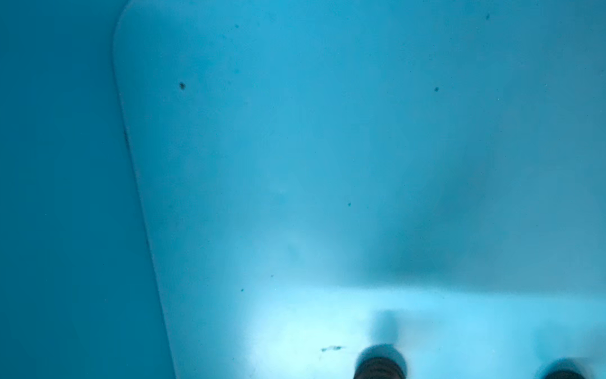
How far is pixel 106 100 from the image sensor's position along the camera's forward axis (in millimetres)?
120

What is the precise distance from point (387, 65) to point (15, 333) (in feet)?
0.331

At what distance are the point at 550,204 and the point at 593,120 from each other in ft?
0.082

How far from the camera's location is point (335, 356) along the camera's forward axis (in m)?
0.126

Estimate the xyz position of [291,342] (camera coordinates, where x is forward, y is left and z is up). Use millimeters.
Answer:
(129, 2, -47)

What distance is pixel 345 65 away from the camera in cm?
10.6

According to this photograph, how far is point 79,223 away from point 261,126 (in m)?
0.050

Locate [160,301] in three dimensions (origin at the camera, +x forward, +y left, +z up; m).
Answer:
(0.137, 0.044, -0.034)

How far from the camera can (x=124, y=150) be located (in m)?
0.126

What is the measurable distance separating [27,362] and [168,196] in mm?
50

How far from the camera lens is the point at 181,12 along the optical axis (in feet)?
0.378

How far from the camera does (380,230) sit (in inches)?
4.47

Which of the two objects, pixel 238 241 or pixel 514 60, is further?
pixel 238 241

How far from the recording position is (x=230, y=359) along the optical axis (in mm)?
136

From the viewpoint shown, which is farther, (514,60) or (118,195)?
(118,195)

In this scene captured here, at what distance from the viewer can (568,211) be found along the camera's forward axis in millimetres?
98

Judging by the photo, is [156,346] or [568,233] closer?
[568,233]

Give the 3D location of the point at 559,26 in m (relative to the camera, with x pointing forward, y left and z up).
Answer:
(0.089, -0.068, 0.041)

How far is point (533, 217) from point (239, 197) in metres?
0.089

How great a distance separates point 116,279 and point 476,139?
0.353 ft

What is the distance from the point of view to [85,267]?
0.357ft
